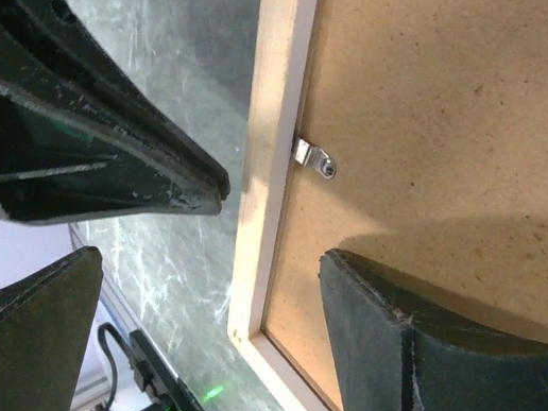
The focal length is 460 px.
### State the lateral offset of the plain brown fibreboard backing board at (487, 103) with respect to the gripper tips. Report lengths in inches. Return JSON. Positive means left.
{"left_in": -2.3}

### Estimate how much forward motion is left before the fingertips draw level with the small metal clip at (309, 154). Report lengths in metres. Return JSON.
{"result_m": 0.022}

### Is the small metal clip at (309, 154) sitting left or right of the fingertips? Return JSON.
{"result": "right"}

